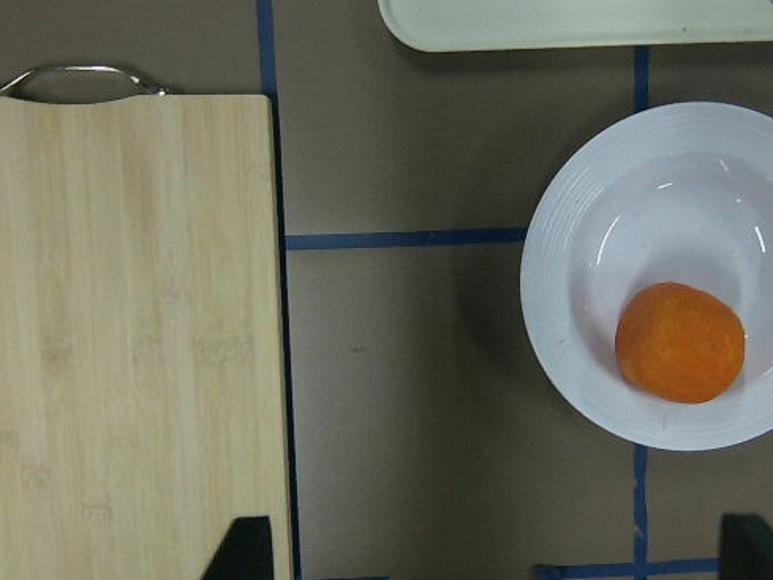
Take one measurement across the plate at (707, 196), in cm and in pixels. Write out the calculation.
Physical size: about 22.0 cm
Edge pixels: (693, 103), (693, 449)
Size in pixels = 449 - 103 = 346 px
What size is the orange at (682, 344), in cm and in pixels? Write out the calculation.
Physical size: about 7.7 cm
Edge pixels: (619, 320), (742, 367)
Size in pixels = sqrt((742 - 619)^2 + (367 - 320)^2) = 132 px
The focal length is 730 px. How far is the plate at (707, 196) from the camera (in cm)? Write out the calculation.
Distance from the camera = focal length * physical size / size in pixels = 730 * 22.0 / 346 = 46.4 cm
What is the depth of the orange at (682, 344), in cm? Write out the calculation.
Distance from the camera = focal length * physical size / size in pixels = 730 * 7.7 / 132 = 42.6 cm
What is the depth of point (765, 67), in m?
0.484
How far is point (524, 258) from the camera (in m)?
0.453
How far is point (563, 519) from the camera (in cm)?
50.8
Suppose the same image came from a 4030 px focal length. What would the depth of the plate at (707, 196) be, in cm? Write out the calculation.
Distance from the camera = focal length * physical size / size in pixels = 4030 * 22.0 / 346 = 256.2 cm
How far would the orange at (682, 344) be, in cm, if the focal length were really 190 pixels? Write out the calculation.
Distance from the camera = focal length * physical size / size in pixels = 190 * 7.7 / 132 = 11.1 cm
